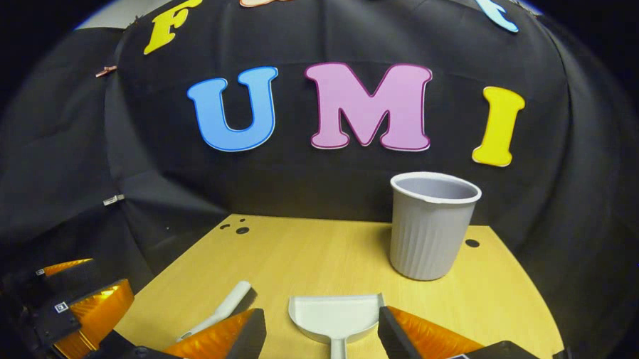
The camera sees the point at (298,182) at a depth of 0.572 meters.
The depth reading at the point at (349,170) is 0.536 meters.
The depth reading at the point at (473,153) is 0.447 meters.
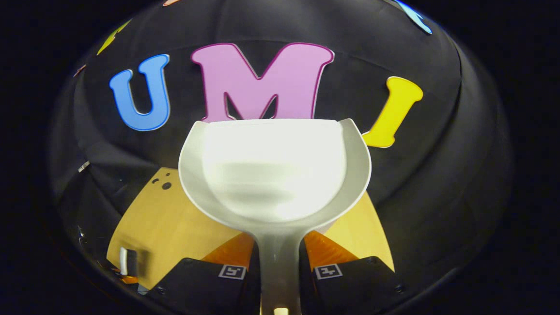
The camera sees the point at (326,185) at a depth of 0.152 meters.
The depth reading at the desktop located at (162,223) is 0.271 meters.
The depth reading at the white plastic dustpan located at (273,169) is 0.163 meters.
